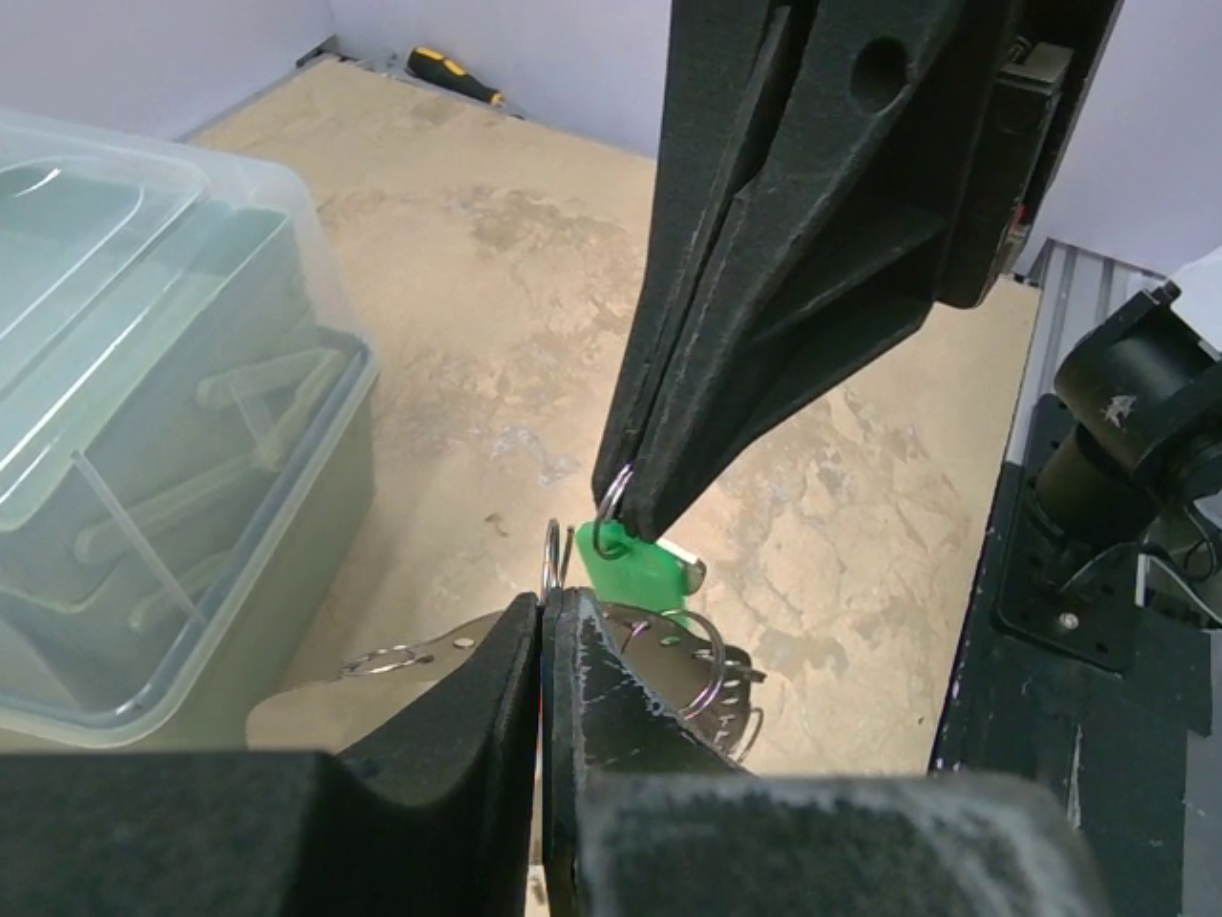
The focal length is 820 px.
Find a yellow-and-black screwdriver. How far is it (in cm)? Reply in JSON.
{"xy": [434, 65], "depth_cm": 82.1}
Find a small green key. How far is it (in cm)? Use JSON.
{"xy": [646, 574], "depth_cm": 15.1}
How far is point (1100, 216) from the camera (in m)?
0.655
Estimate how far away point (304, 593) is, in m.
0.402
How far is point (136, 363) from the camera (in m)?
0.260
